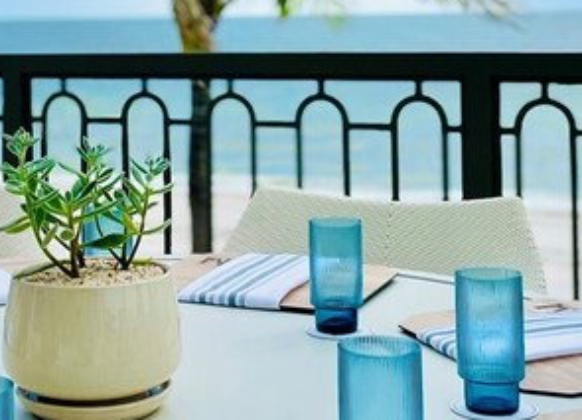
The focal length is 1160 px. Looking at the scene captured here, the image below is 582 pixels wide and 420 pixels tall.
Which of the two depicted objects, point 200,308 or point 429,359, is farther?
point 200,308

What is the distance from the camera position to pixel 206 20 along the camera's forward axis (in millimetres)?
9912

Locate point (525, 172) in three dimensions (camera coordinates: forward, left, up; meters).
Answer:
(19.03, -3.77, 0.61)

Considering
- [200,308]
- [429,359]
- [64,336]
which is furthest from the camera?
[200,308]

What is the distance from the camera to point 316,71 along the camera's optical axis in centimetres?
306

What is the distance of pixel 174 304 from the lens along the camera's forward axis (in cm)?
127

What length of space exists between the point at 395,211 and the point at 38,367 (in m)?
1.26

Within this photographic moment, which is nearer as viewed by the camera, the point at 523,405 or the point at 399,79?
the point at 523,405

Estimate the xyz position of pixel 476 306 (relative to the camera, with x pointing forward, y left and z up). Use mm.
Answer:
(1318, -205, -107)

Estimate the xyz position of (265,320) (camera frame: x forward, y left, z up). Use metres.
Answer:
(1.70, 0.04, -0.16)

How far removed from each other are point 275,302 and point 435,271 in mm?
610

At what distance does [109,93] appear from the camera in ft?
67.9

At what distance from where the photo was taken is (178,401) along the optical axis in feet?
4.26

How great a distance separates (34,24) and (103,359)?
100.0ft

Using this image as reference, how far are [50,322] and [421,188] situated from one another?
1672 centimetres

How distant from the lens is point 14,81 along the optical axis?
3.34 meters

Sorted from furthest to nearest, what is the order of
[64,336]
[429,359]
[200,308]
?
[200,308] → [429,359] → [64,336]

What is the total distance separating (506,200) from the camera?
7.45 ft

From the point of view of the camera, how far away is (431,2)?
8.92 metres

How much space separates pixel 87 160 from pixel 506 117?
63.8 feet

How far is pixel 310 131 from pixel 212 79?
54.3 ft

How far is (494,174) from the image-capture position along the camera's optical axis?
2965mm
